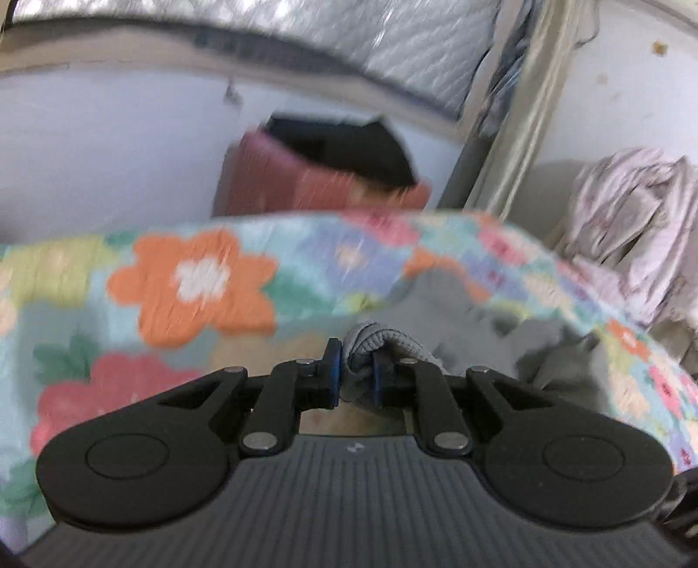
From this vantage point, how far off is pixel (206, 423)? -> 0.064 meters
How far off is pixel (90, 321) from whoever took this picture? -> 0.219 meters
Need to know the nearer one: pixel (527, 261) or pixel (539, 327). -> pixel (539, 327)
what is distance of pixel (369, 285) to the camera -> 0.426 meters
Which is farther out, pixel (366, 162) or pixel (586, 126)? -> pixel (586, 126)
